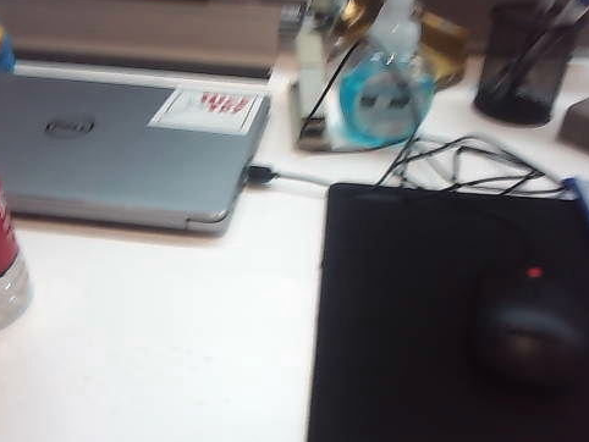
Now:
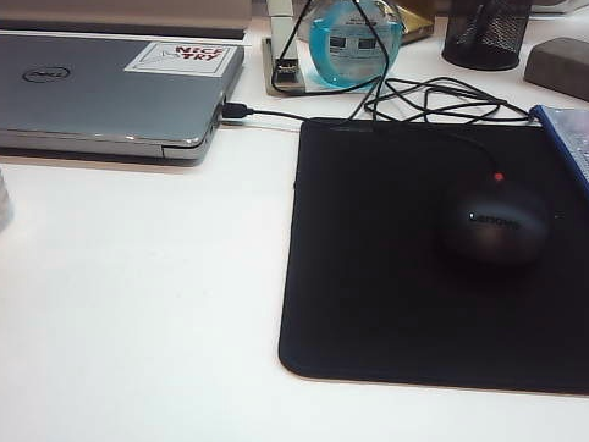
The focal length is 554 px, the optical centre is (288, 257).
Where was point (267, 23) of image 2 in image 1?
[294, 66]
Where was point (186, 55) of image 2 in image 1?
[211, 107]
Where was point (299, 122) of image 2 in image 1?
[326, 188]
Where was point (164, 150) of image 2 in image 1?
[188, 223]
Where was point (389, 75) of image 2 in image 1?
[419, 132]
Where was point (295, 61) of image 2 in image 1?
[322, 119]
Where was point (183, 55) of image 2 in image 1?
[209, 107]
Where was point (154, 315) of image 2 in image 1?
[175, 427]
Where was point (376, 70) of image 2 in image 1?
[407, 128]
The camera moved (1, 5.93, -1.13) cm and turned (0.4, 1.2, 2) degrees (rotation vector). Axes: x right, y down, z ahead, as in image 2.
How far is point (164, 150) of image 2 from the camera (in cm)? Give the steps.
Same point in image 1: (188, 223)
Lens distortion: small
Corrected for the turn = (188, 223) rotated by (-0.4, -1.2, -2) degrees = (175, 230)
Shift in y = 230 - 150 = 80 px
Pixels from centre = 230 - 257 = -27 px
Depth = (focal length · move down - pixels from centre · move ahead) / shift = (554 · 5.93 - (-27) · (-1.13)) / 80 = (3285.22 - 30.51) / 80 = 3254.71 / 80 = 40.7 cm
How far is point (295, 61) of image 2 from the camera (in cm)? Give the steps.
Same point in image 1: (322, 119)
Lens distortion: small
Corrected for the turn = (322, 119) rotated by (-0.4, -1.2, -2) degrees = (306, 122)
Shift in y = 122 - 61 = 61 px
Pixels from centre = 122 - 257 = -135 px
Depth = (focal length · move down - pixels from centre · move ahead) / shift = (554 · 5.93 - (-135) · (-1.13)) / 61 = (3285.22 - 152.55) / 61 = 3132.67 / 61 = 51.4 cm
